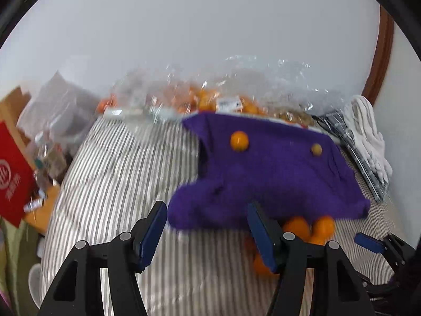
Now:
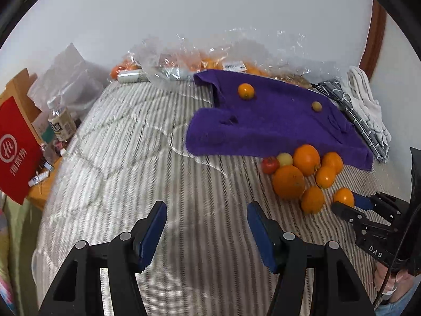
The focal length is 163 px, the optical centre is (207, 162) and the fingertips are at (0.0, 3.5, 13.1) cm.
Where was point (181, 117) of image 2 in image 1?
[165, 179]
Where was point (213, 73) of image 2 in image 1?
[204, 118]
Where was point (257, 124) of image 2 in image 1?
[250, 182]
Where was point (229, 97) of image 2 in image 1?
[220, 150]
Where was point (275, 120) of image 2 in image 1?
[270, 173]
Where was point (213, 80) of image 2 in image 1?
[202, 131]
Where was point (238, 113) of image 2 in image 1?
[228, 172]
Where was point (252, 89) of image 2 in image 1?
[246, 138]
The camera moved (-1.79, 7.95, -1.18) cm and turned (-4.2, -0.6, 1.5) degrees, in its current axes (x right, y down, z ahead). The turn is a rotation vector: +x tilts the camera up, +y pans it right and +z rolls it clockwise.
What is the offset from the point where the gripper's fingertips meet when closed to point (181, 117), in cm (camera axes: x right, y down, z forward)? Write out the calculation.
In image 1: (165, 179)
Lens distortion: small
Without the rotation = (165, 179) rotated by (4.2, 0.6, -1.5) degrees = (167, 168)
Parallax in y = 168 - 117 = 51 px
Pixels from centre = 168 - 162 = 6 px
Depth = (focal length · move down - pixels from centre · move ahead) / parallax = (163 · 7.95 - 6 · (-1.18)) / 51 = (1295.85 - (-7.08)) / 51 = 1302.93 / 51 = 25.5 cm
Right of the camera ≈ -4.2 cm
Down from the camera ≈ -7.2 cm
Offset = (right, down, depth) - fingertips = (-4.2, -7.2, 25.5) - (0.0, 3.5, 13.1) = (-4.2, -10.7, 12.4) cm
Between the fingers? no
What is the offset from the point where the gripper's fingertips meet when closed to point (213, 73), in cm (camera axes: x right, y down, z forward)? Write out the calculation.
In image 1: (204, 118)
Lens distortion: too large to triangulate
Estimated depth ≈ 29.2 cm
Right of the camera ≈ 1.3 cm
Down from the camera ≈ -17.9 cm
Offset = (right, down, depth) - fingertips = (1.3, -17.9, 29.2) - (0.0, 3.5, 13.1) = (1.3, -21.4, 16.1) cm
Between the fingers? no
